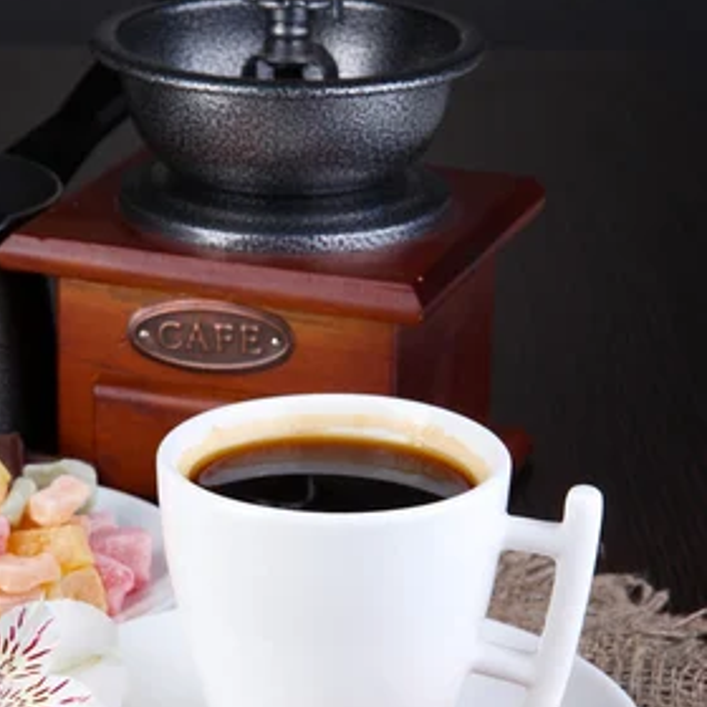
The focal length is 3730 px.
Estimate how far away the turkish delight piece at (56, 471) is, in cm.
102.9
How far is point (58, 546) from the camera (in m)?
0.986
